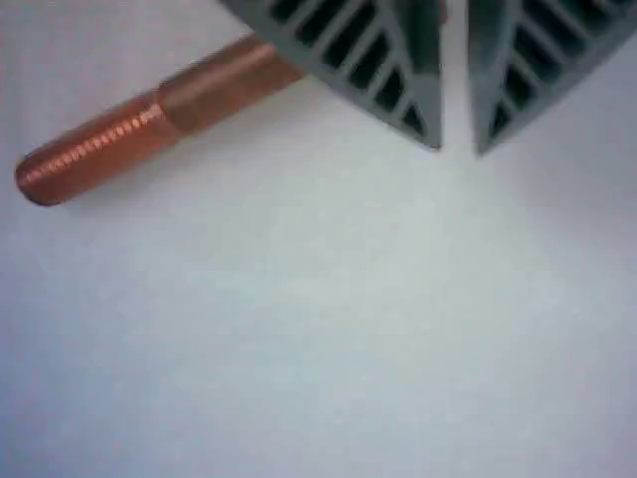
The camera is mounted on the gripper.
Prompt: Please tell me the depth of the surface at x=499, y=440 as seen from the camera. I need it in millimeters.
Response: I'd say 159 mm.

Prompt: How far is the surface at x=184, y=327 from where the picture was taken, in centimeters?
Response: 15.6 cm.

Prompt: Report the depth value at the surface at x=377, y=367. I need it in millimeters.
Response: Depth: 160 mm.

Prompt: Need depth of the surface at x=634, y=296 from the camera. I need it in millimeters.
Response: It's about 176 mm away.

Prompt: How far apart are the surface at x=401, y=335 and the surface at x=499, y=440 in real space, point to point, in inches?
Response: Approximately 1.9 in.

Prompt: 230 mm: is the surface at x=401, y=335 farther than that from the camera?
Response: no

